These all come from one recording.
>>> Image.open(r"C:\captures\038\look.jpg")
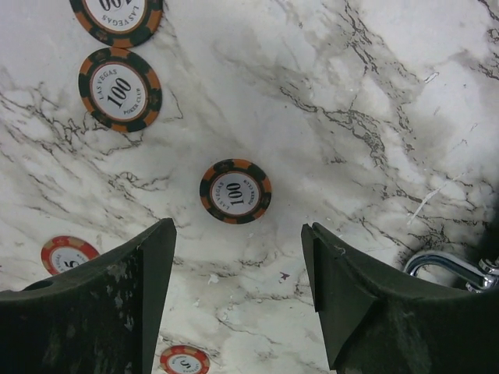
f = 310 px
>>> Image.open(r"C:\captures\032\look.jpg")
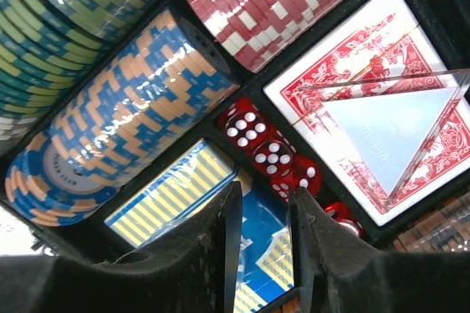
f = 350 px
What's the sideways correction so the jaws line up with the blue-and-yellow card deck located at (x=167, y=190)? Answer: 4.5 cm left.
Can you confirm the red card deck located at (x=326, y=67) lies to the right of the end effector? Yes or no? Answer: Yes.
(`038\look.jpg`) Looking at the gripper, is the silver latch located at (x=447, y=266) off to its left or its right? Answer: Right.
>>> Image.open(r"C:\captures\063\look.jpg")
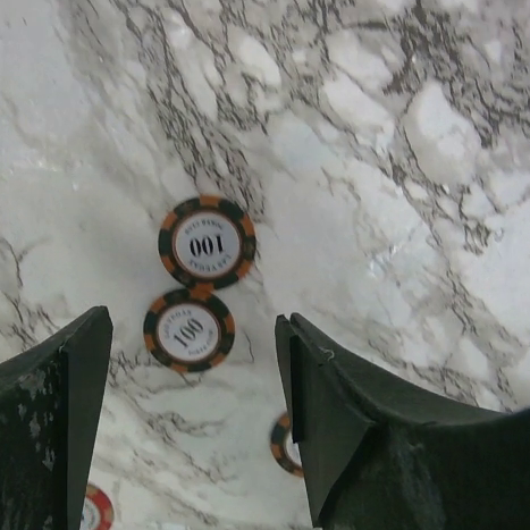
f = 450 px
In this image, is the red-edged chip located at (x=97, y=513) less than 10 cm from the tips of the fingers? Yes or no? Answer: No.
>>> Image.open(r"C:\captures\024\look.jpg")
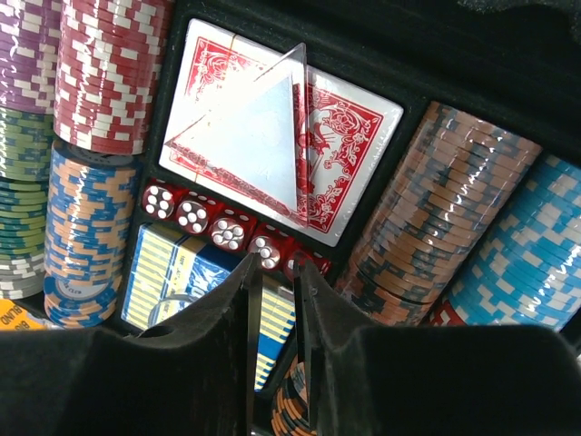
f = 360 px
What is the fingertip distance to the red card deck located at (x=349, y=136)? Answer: 6.0 cm.
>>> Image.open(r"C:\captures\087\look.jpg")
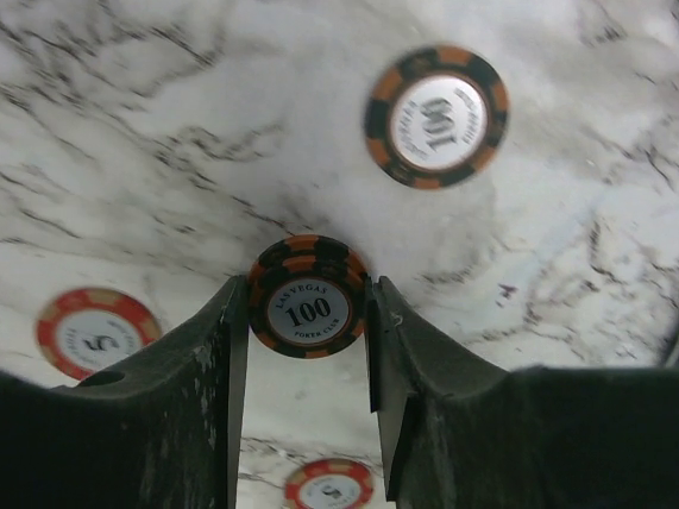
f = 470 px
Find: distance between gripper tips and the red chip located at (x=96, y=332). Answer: 7.6 cm.
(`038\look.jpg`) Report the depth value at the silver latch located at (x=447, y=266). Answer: 16.6 cm.
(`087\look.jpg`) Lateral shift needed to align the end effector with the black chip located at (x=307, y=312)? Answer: 0.3 cm left.
